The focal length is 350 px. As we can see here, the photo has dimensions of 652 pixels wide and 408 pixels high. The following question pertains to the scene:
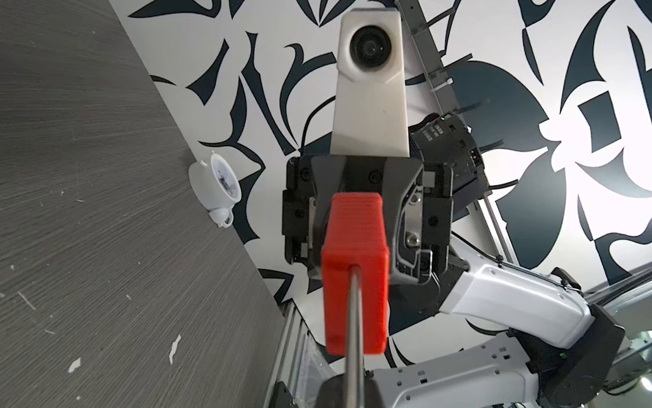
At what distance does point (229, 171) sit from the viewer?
0.632 m

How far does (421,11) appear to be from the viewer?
59.2 cm

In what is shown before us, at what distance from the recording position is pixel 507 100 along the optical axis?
64.0 centimetres

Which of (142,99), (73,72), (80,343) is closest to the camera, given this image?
(80,343)

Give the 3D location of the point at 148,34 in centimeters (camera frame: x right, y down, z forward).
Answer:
(-31.6, -28.4, 64.8)

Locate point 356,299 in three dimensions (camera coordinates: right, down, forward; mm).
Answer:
(9, 25, 100)

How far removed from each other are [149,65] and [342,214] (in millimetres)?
670

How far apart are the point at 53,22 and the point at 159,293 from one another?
1.053 feet

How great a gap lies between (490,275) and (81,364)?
35.3 centimetres

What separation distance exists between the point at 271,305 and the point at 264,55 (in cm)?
42.8

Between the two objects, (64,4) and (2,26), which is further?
(64,4)

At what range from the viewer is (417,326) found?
759 mm

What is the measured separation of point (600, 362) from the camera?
1.158 feet

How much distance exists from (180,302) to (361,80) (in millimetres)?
350

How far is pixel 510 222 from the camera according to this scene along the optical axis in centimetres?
69.2

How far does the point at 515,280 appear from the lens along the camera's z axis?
1.107ft

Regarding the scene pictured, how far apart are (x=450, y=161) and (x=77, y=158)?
0.365 m

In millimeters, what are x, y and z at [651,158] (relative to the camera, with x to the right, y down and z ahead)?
(637, -83, 649)

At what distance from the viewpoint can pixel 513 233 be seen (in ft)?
2.285

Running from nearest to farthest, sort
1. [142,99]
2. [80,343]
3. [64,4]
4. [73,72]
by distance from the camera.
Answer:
1. [80,343]
2. [73,72]
3. [64,4]
4. [142,99]

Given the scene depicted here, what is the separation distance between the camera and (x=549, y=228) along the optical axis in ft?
2.266

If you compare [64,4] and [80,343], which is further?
[64,4]

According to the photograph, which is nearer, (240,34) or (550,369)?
(550,369)
